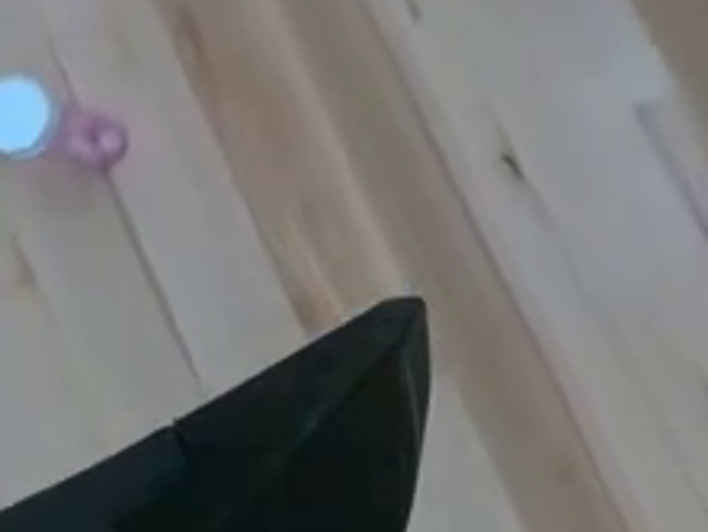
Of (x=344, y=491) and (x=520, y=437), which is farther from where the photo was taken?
(x=520, y=437)

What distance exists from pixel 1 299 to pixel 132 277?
53 mm

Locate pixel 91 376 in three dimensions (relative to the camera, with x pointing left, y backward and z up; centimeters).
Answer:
(9.8, -44.8, -4.2)

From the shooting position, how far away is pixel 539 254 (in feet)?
1.329

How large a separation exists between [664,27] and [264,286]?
18.9 centimetres

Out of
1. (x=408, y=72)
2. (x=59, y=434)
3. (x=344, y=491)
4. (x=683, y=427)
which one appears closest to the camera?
(x=344, y=491)

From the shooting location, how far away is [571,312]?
401 mm

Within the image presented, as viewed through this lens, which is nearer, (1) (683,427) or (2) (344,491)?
(2) (344,491)

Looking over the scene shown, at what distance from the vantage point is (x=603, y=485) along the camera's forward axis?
396 millimetres

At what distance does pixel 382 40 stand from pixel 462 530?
195mm

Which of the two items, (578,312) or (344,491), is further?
(578,312)

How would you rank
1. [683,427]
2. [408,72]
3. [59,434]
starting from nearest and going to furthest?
[683,427], [408,72], [59,434]

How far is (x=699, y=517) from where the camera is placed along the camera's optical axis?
0.386m

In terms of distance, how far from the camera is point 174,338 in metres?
0.440

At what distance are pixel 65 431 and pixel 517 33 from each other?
0.235 m

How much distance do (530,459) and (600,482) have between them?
2.8 cm

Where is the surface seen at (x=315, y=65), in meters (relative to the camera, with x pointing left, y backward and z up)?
(0.014, -0.431, 0.081)

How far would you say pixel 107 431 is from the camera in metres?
0.446

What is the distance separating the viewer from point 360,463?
9.0cm

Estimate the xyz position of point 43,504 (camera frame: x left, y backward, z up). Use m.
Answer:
(0.018, -0.072, -0.014)

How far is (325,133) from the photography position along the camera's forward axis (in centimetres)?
42.9

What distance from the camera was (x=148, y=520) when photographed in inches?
2.65

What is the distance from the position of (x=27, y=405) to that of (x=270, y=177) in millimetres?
128
